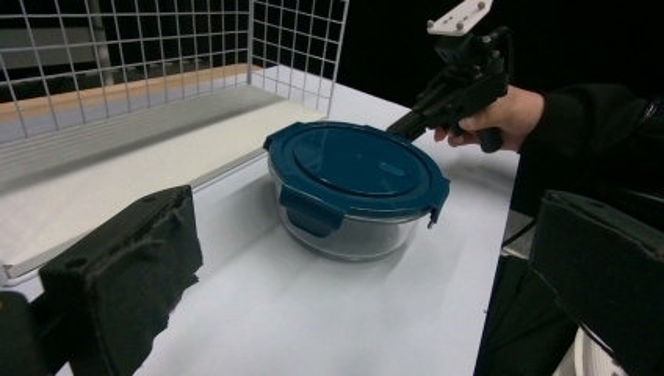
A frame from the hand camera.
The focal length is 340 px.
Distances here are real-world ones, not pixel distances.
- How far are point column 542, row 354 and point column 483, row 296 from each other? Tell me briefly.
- Around 0.088 m.
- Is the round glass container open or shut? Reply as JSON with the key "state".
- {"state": "shut"}
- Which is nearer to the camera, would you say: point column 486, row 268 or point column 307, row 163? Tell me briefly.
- Going with point column 307, row 163.
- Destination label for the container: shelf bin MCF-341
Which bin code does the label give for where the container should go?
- MCF-341
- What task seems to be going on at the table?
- Handling a food container with grippers
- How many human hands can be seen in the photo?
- One
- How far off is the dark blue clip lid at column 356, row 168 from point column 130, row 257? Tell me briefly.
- approx 0.218 m
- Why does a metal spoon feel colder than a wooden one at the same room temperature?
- Metal conducts heat away from your hand faster than wood does.
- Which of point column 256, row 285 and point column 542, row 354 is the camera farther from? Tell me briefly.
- That would be point column 542, row 354.
